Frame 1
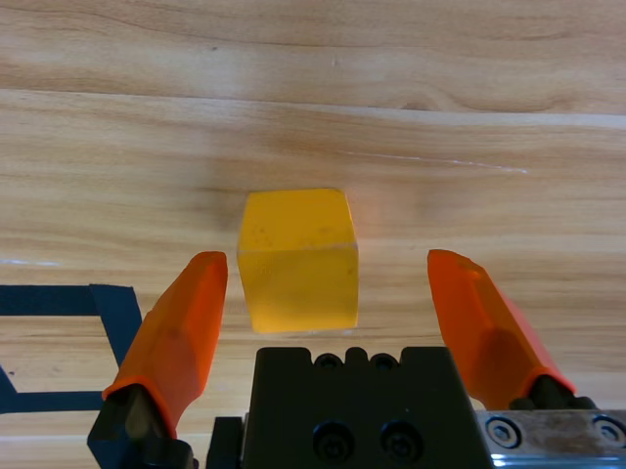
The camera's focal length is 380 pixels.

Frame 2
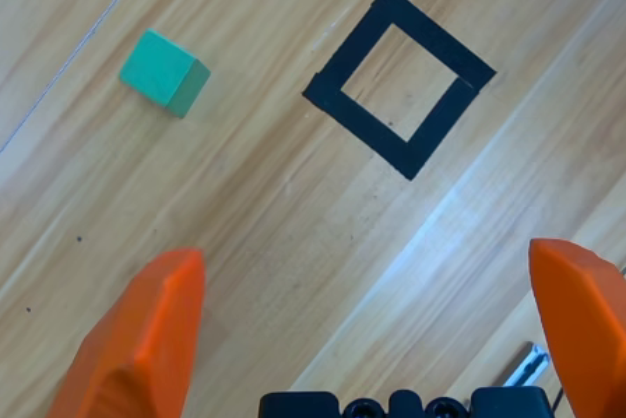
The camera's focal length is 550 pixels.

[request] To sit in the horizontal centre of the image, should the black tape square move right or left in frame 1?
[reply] right
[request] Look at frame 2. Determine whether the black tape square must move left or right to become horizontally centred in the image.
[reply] left
